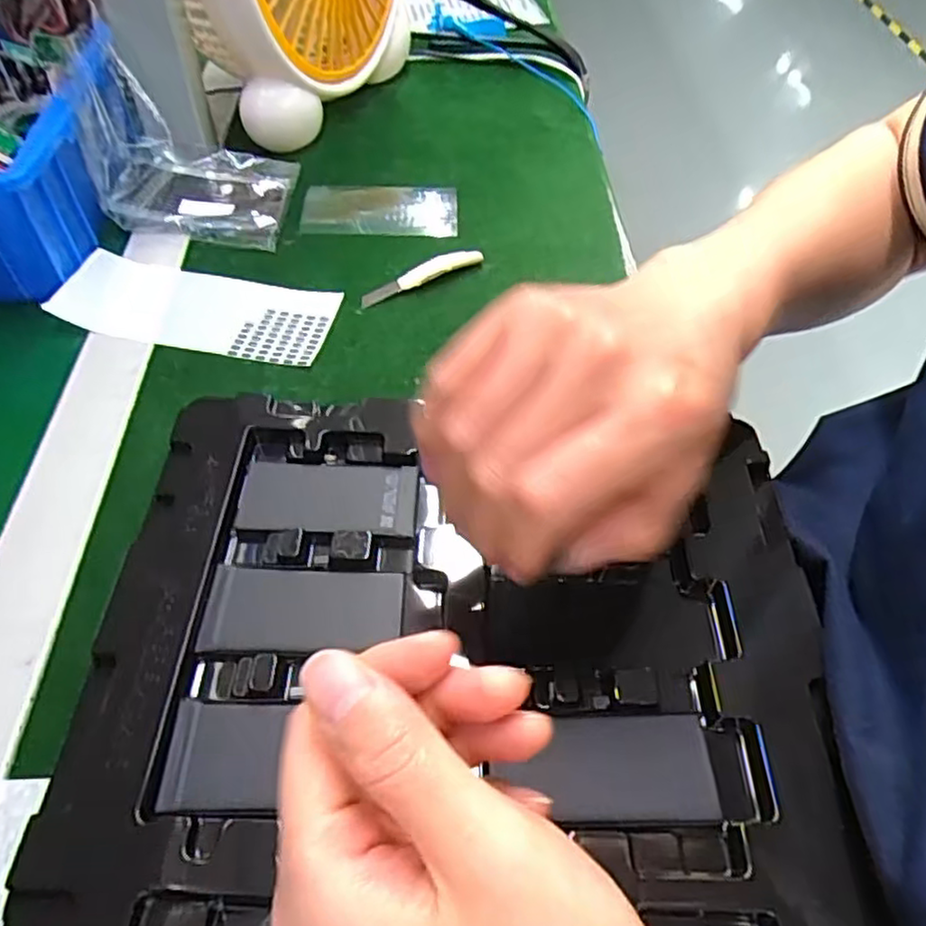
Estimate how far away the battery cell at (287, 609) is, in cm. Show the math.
Opposite edges: (205, 609), (402, 609)
Real size parallel to the image plane ≈ 7.9 cm
Size in the image = 402 − 205 = 197 px
Focal length ≈ 690 px
Distance from the camera = focal length × real size / size in the image = 690 × 7.9 / 197 = 27.7 cm
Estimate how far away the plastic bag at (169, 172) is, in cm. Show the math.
Opposite edges: (76, 108), (278, 238)
Real size parallel to the image plane ≈ 15.9 cm
Size in the image = √((278 − 76)² + (238 − 108)²) = 240 px
Distance from the camera = focal length × real size / size in the image = 690 × 15.9 / 240 = 45.7 cm
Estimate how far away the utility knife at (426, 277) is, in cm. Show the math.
Opposite edges: (361, 298), (480, 251)
Real size parallel to the image plane ≈ 8.2 cm
Size in the image = √((480 − 361)² + (298 − 251)²) = 128 px
Distance from the camera = focal length × real size / size in the image = 690 × 8.2 / 128 = 44.2 cm
